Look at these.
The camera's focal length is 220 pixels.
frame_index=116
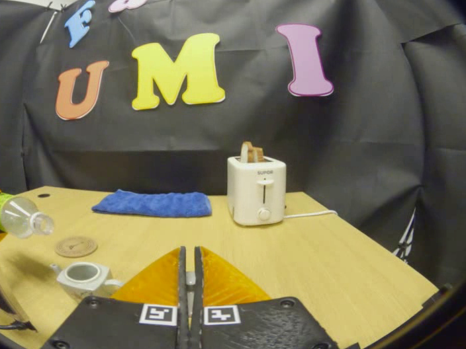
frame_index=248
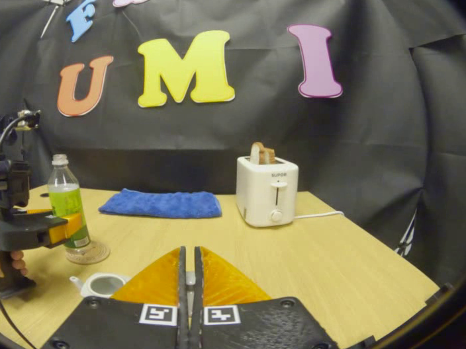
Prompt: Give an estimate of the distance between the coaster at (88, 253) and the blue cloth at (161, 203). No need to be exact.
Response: 31 cm.

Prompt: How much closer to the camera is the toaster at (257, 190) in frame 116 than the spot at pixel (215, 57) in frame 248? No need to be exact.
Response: 16 cm.

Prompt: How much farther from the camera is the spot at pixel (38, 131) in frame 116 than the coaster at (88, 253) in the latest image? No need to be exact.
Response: 41 cm.

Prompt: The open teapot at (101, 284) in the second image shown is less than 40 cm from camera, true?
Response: Yep.

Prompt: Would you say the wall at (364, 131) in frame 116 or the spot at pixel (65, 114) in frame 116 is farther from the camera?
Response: The spot at pixel (65, 114) in frame 116.

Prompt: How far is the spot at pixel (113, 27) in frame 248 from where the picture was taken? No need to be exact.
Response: 63 cm.

